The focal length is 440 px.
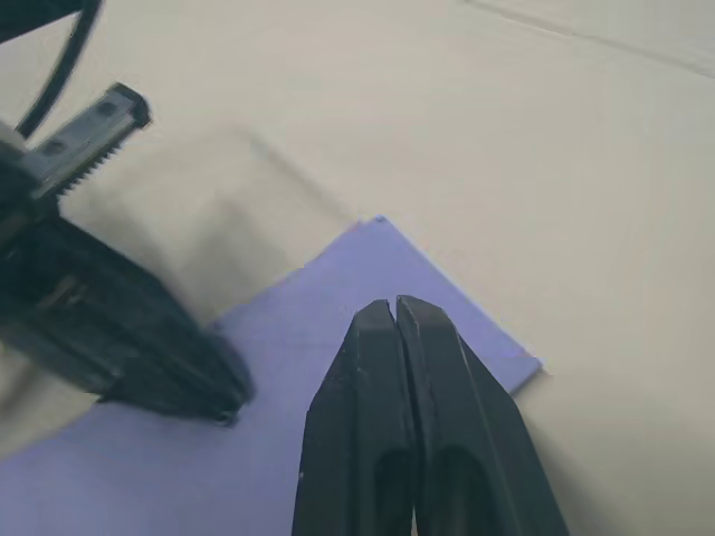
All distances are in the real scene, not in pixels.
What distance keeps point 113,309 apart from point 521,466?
103 millimetres

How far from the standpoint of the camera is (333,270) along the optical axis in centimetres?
13.7

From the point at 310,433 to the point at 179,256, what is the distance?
0.374 feet

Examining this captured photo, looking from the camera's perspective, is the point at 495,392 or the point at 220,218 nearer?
the point at 495,392

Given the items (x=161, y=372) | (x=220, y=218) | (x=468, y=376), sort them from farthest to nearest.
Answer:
(x=220, y=218) > (x=161, y=372) > (x=468, y=376)

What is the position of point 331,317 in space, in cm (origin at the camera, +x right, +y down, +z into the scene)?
(-0.8, 1.5, 12.5)

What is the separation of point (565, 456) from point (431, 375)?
5.8cm

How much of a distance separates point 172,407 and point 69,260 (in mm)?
52

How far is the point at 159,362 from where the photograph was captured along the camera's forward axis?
0.351 feet

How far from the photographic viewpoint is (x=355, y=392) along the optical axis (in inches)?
2.51

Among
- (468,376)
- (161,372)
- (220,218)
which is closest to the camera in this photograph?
(468,376)

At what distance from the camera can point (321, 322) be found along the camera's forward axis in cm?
12.5

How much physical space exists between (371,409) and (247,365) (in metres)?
0.07

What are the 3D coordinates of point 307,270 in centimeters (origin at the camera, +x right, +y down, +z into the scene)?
(-1.6, 0.2, 13.9)

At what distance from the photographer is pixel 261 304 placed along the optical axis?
134 mm

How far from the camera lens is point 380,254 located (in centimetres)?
13.8

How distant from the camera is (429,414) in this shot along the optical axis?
0.199 feet

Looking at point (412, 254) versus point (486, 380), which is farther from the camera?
point (412, 254)

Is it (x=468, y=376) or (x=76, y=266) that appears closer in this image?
(x=468, y=376)

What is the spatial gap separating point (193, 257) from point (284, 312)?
4.8 centimetres

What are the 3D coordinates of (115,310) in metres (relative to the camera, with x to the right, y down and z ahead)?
(-0.063, 0.012, 0.114)

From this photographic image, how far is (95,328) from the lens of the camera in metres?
0.11

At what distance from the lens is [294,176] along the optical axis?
175 millimetres
